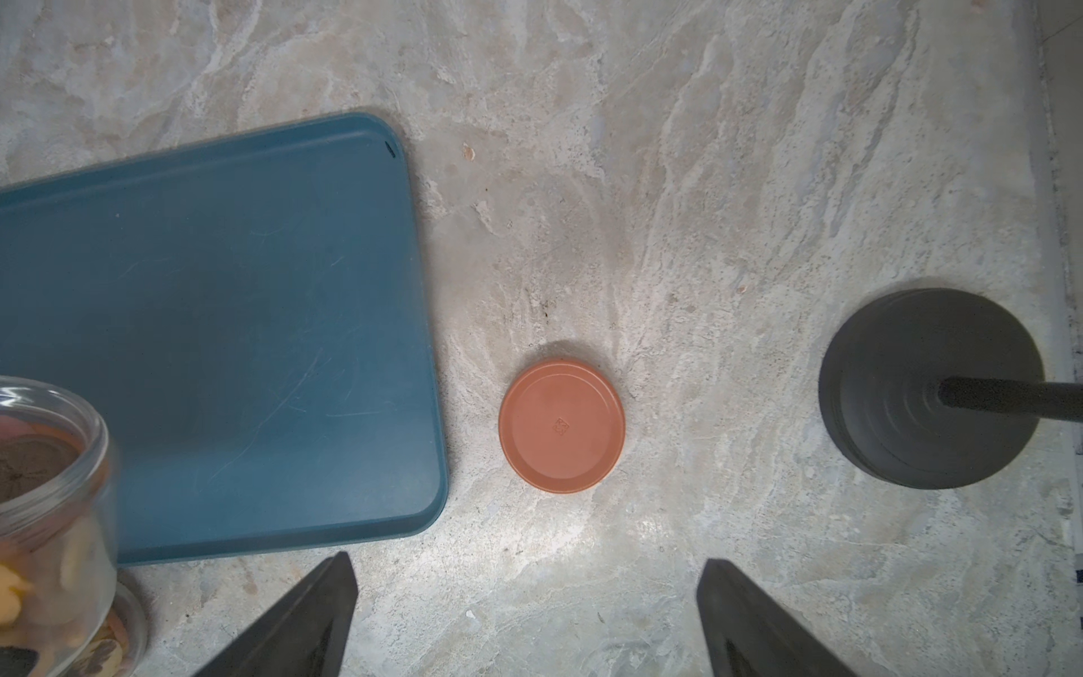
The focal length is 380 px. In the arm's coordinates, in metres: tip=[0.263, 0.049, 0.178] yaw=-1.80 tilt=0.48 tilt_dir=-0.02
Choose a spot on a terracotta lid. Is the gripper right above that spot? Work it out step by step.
Terracotta lid: pixel (562, 412)
Where the gripper would land: (551, 445)
Error right in the image ≈ 0.007 m
Error up in the image ≈ 0.020 m
Image right, in the arm's axes = (cos(yaw), sin(yaw)) = (cos(-1.80), sin(-1.80)) = (-0.227, -0.974)
Image up, in the arm's axes = (-sin(yaw), cos(yaw)) = (0.974, -0.227)
Move = error right × image right + error up × image up = 0.007 × (-0.227, -0.974) + 0.020 × (0.974, -0.227) = (0.018, -0.011) m
Target = tip + move = (0.263, 0.049) + (0.018, -0.011) = (0.281, 0.038) m
Length of the move = √(0.018² + (-0.011)²) = 0.021 m
Lined up (within 0.02 m)? 0.021 ≥ 0.02, so no
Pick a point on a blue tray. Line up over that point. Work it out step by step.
Blue tray: pixel (212, 290)
Where the gripper would land: (551, 445)
Error right in the image ≈ -0.249 m
Error up in the image ≈ 0.097 m
Image right, in the arm's axes = (cos(yaw), sin(yaw)) = (cos(-1.80), sin(-1.80)) = (-0.227, -0.974)
Image up, in the arm's axes = (-sin(yaw), cos(yaw)) = (0.974, -0.227)
Move = error right × image right + error up × image up = -0.249 × (-0.227, -0.974) + 0.097 × (0.974, -0.227) = (0.151, 0.221) m
Target = tip + move = (0.263, 0.049) + (0.151, 0.221) = (0.414, 0.270) m
Length of the move = √(0.151² + 0.221²) = 0.268 m
Lined up before moving (within 0.02 m)? 0.268 ≥ 0.02, so no
